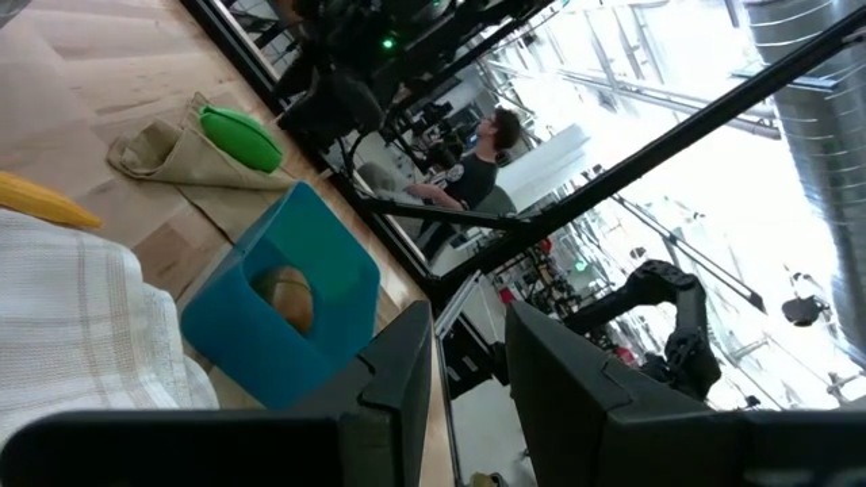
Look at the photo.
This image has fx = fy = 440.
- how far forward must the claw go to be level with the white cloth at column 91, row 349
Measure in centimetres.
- Roughly 7.5 cm
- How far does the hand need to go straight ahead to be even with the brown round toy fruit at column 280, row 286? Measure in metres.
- Roughly 0.205 m
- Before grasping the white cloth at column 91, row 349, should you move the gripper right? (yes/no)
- No
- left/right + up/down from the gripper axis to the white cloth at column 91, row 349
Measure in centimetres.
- Left by 16.9 cm; down by 5.7 cm
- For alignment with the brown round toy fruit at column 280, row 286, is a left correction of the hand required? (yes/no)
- Yes
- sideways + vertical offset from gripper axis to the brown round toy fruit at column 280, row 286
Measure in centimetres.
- Left by 12.8 cm; down by 8.5 cm
